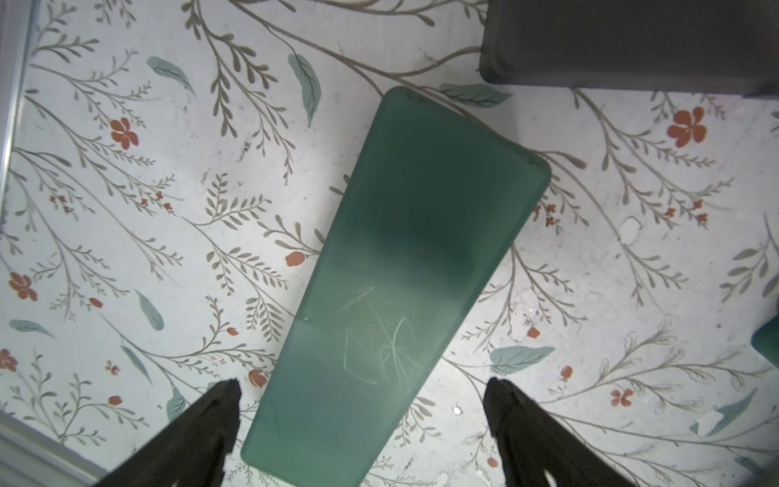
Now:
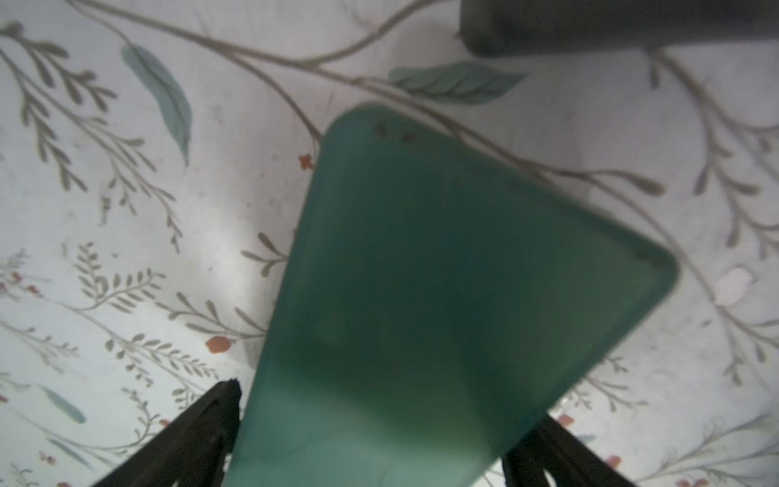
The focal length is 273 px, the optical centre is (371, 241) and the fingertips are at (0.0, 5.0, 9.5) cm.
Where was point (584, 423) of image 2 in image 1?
[547, 335]
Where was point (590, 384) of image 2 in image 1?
[549, 302]
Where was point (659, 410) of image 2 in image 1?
[594, 325]
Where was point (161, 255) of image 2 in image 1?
[273, 185]
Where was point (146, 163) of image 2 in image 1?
[282, 123]
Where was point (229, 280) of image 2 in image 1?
[316, 207]
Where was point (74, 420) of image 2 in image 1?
[153, 326]
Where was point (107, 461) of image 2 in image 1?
[167, 371]
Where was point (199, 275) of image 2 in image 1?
[296, 202]
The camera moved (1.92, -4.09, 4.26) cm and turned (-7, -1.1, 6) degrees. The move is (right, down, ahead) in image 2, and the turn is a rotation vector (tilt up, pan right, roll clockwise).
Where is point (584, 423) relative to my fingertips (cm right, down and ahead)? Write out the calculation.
Match in image 1: (547, 335)
Lens distortion: small
With the camera's turn undone = (547, 335) rotated by (7, 1.1, -6) degrees = (556, 281)
Shift in y = 281 - 423 = -142 px
Pixels from centre = 281 - 241 = 40 px
Depth = (focal length * move down - pixels from centre * move ahead) / shift = (273 * (-4.09) - 40 * 4.26) / (-142) = (-1116.57 - 170.4) / (-142) = -1286.97 / (-142) = 9.1 cm
Right of the camera: about 7.2 cm
Down from the camera: about 5.7 cm
From the fingertips = (right, down, depth) - fingertips = (7.2, 5.7, 9.1) - (0.0, 5.0, 9.5) = (7.2, 0.7, -0.4) cm
Between the fingers? no
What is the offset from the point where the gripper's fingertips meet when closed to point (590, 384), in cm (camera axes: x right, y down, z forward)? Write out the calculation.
Match in image 1: (549, 302)
Lens distortion: small
With the camera's turn undone = (549, 302) rotated by (7, 1.1, -6) degrees = (557, 249)
Shift in y = 249 - 384 = -135 px
Pixels from centre = 249 - 241 = 8 px
Depth = (focal length * move down - pixels from centre * move ahead) / shift = (273 * (-4.09) - 8 * 4.26) / (-135) = (-1116.57 - 34.08) / (-135) = -1150.65 / (-135) = 8.5 cm
Right of the camera: about 6.9 cm
Down from the camera: about 4.2 cm
From the fingertips = (right, down, depth) - fingertips = (6.9, 4.2, 8.5) - (0.0, 5.0, 9.5) = (6.9, -0.8, -1.0) cm
Between the fingers? no
